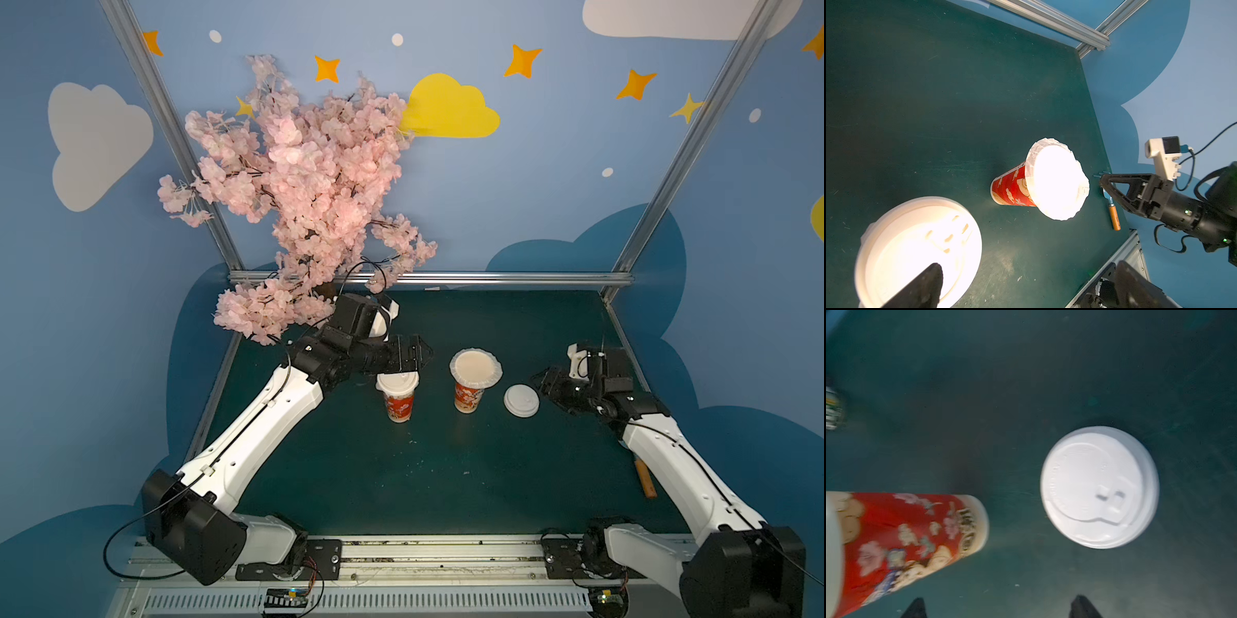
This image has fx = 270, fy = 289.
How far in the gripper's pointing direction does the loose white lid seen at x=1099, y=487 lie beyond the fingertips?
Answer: 11 centimetres
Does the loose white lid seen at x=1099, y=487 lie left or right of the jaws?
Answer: Right
